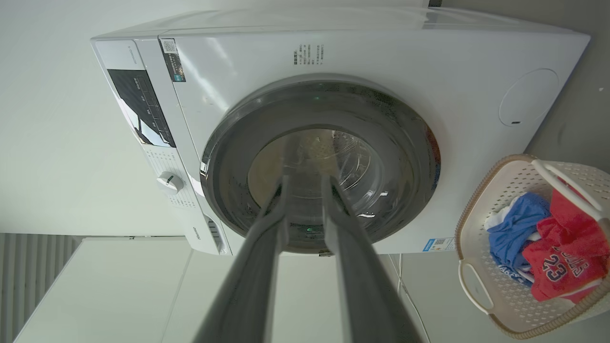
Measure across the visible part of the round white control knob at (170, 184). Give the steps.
Real size ~ 5.2 cm
Opposite edges: (160, 175), (178, 191)
Size in the image = sqrt((178 - 160)**2 + (191 - 175)**2) = 24 px
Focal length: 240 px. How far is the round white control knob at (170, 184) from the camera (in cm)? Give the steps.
Distance from the camera = focal length * real size / size in the image = 240 * 5.2 / 24 = 52.0 cm
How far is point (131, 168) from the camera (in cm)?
122.0
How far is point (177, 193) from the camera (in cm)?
56.3
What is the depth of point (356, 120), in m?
0.397
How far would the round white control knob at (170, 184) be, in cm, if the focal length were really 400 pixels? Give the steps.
Distance from the camera = focal length * real size / size in the image = 400 * 5.2 / 24 = 86.7 cm
